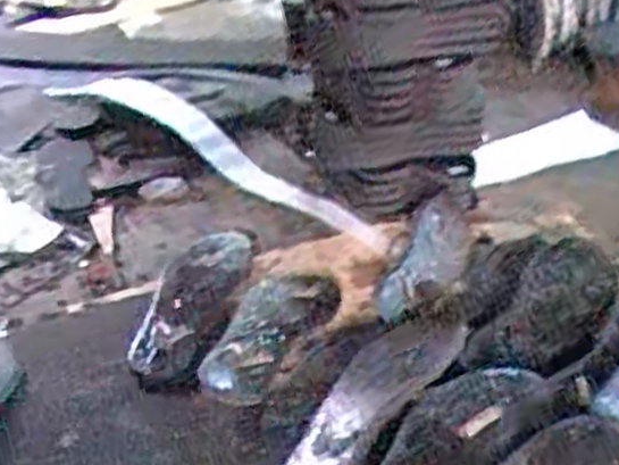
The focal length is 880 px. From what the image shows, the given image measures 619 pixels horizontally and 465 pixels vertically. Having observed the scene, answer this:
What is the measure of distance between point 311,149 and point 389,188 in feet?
0.435

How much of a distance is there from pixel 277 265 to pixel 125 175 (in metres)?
0.357

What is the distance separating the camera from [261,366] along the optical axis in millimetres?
907

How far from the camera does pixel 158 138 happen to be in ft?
4.502

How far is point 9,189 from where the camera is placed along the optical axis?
1356 mm

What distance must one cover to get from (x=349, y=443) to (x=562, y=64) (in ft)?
3.528

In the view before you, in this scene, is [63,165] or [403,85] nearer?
[403,85]

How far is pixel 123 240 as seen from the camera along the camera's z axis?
1.224 m

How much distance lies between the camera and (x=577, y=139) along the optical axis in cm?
148.1

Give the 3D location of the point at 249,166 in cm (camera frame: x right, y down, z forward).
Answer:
(-9.2, -9.9, 133.6)

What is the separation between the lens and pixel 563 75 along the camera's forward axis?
1.648m

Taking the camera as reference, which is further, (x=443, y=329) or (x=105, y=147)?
(x=105, y=147)

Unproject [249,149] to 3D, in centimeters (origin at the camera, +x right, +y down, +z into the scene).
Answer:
(-9.3, -12.5, 134.7)

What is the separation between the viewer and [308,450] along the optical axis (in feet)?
2.537

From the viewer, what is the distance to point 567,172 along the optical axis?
4.295 ft

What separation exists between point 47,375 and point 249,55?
101.2 cm

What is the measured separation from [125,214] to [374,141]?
0.377 m

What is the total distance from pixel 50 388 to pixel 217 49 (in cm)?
107.4

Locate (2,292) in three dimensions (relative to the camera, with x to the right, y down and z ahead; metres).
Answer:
(-0.419, 0.081, 1.158)

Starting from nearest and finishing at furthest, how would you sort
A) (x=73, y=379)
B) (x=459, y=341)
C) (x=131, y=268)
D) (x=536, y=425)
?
(x=536, y=425), (x=459, y=341), (x=73, y=379), (x=131, y=268)

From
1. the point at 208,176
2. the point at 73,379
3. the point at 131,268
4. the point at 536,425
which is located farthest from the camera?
the point at 208,176

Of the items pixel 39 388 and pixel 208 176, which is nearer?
pixel 39 388

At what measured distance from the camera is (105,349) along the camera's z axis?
977mm
